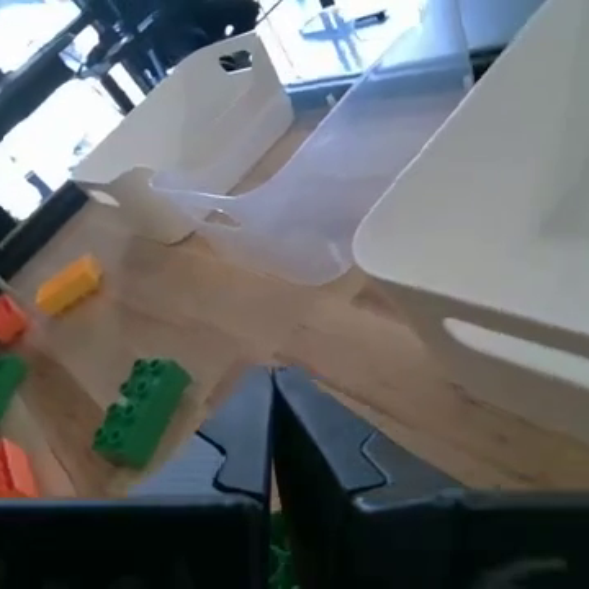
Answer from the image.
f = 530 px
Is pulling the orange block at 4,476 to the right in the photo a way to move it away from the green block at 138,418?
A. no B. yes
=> A
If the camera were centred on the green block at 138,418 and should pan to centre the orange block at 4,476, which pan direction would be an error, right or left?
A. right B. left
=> A
